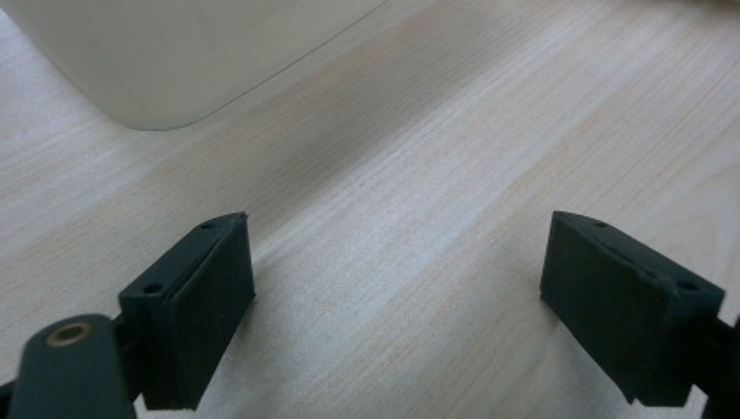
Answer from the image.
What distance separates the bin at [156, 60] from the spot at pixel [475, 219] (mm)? 104 millimeters
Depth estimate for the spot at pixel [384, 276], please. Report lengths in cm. 10.7 centimeters
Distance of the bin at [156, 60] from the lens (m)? 0.107 meters
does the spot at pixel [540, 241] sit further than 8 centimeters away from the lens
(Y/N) Y
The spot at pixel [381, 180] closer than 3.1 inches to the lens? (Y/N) N
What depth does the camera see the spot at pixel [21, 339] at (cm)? 9.7 centimeters
